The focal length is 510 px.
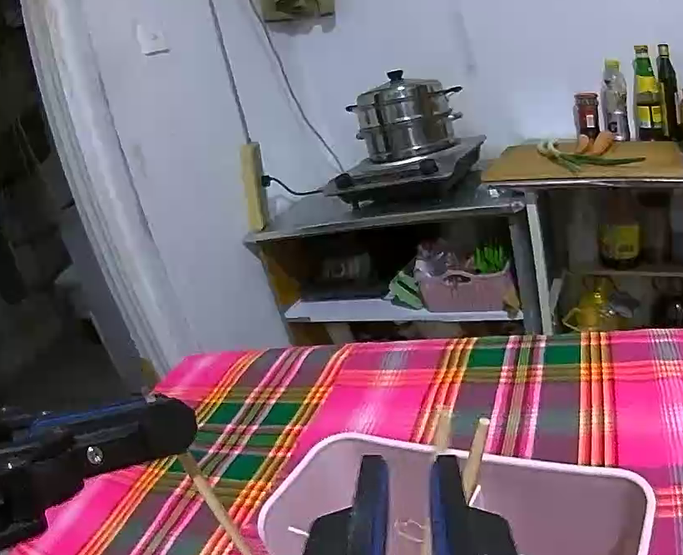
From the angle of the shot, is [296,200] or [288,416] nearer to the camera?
[288,416]

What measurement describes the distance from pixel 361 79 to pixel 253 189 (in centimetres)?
52.1

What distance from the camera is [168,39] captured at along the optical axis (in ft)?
3.756

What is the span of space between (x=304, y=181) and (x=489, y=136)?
1.877 ft

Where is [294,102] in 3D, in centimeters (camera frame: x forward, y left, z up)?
(152.8, 15.6, 54.4)

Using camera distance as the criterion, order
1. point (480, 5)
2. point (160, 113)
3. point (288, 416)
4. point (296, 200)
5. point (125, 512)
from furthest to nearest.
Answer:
point (296, 200), point (480, 5), point (160, 113), point (288, 416), point (125, 512)

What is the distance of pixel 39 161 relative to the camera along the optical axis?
2.556 m

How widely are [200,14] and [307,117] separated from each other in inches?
19.91

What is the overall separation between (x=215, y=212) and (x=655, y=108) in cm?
116.9

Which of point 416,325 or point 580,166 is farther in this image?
point 416,325

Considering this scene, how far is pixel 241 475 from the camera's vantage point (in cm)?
43.3

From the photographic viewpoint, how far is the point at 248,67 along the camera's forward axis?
1.360 meters

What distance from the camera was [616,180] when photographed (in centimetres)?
86.8

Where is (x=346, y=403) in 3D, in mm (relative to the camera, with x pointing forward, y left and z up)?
(490, -4, -123)

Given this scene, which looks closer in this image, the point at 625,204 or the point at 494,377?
the point at 494,377

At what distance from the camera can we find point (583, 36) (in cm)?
116.2

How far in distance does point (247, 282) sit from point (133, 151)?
0.478 m

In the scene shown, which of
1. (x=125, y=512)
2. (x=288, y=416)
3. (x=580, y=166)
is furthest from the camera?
(x=580, y=166)

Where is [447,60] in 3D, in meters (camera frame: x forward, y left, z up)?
(1.386, -0.289, 0.644)

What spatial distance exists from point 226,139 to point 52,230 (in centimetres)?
204.8

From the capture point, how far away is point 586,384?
0.408 meters

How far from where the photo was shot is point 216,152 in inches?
50.38

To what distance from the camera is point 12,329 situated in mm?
2619
